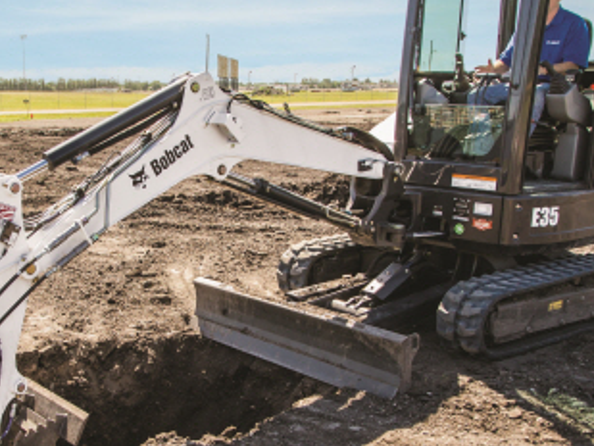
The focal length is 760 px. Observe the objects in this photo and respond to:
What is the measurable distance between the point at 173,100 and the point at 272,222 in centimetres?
782

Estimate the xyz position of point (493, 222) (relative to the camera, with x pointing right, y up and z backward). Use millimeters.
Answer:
(1606, -9, -6739)

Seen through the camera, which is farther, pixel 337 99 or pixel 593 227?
pixel 337 99

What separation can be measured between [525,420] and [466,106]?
2702 millimetres

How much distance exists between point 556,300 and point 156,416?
378cm

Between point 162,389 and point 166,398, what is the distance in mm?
103

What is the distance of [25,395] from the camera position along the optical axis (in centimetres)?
417

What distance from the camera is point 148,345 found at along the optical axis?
722 cm

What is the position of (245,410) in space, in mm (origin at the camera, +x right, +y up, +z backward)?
(-478, -1745, -7019)

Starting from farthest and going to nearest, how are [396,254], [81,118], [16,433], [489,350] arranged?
[81,118]
[396,254]
[489,350]
[16,433]

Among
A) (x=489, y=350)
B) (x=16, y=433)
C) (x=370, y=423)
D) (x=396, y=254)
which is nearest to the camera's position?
(x=16, y=433)

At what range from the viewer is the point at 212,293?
7310 mm

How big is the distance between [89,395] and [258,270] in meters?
3.51

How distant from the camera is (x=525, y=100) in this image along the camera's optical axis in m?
6.61

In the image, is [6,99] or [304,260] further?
[6,99]

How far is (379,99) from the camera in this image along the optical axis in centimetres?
6314

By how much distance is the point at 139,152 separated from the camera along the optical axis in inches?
190

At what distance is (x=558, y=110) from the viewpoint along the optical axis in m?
7.21

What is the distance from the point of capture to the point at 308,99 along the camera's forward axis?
2615 inches

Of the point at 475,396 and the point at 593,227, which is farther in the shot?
the point at 593,227

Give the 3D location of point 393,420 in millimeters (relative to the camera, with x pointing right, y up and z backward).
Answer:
(709, -1472, -5765)

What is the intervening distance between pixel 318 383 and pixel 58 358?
2410 mm

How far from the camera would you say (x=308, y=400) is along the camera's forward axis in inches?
241
